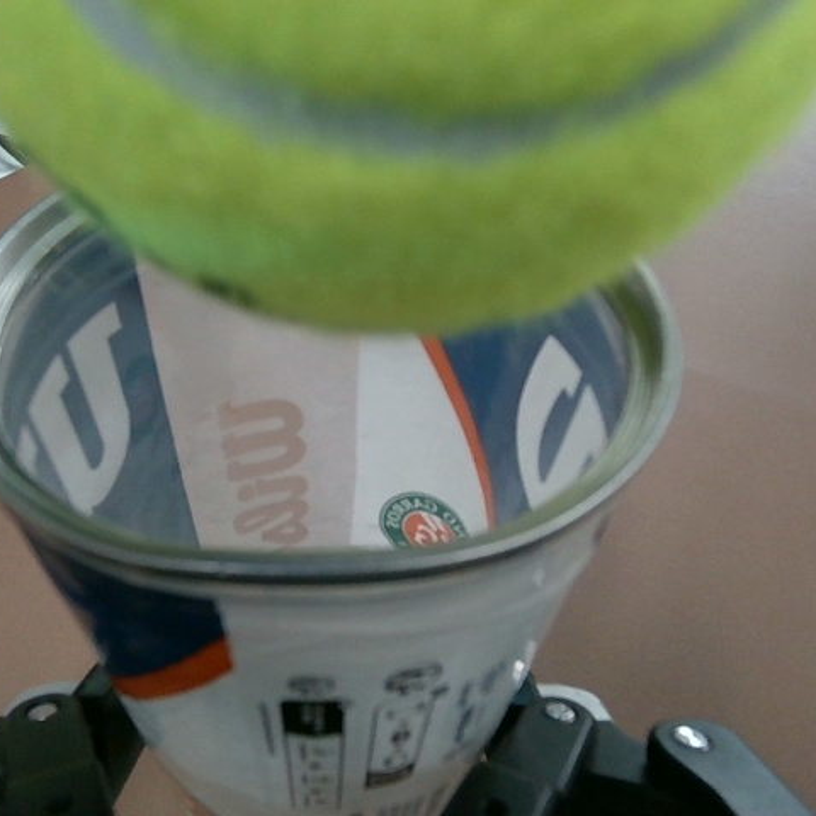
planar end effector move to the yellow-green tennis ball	1.9 cm to the right, then 10.0 cm up.
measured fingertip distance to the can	9.4 cm.
